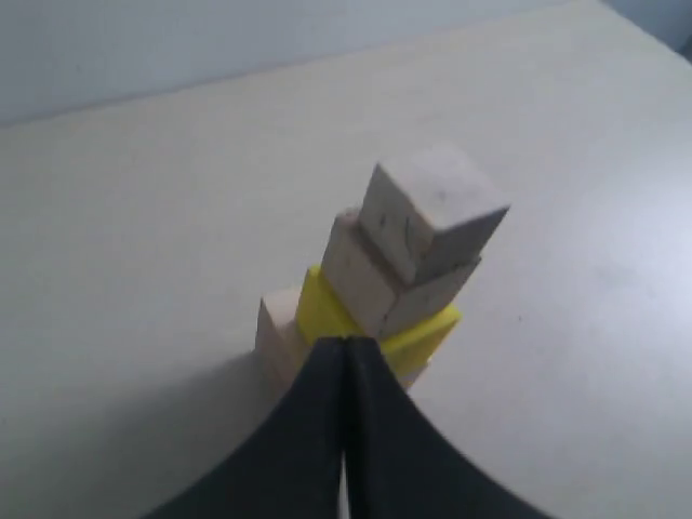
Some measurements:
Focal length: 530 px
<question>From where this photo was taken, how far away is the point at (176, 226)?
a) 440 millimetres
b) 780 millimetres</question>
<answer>a) 440 millimetres</answer>
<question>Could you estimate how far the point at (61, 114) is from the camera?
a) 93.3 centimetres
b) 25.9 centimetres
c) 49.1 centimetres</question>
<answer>c) 49.1 centimetres</answer>
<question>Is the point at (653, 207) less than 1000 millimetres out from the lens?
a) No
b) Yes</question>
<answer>b) Yes</answer>
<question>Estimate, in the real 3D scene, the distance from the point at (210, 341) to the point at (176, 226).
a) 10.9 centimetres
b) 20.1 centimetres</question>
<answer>a) 10.9 centimetres</answer>
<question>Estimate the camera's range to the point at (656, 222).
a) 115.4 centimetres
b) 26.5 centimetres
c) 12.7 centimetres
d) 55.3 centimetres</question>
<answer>d) 55.3 centimetres</answer>
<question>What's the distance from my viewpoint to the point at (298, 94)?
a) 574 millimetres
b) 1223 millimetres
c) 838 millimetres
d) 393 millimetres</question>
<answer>a) 574 millimetres</answer>
